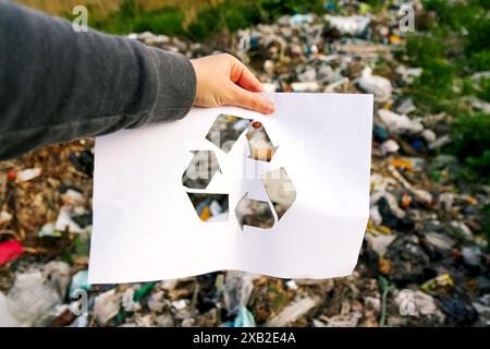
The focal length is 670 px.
How far is the white paper sheet near x=200, y=247 from where the picture was taken, in cm? Number only. Answer: 70.9
What's the real length of the white paper sheet near x=200, y=247, longest dimension, in cm? Number only. Answer: 29.5
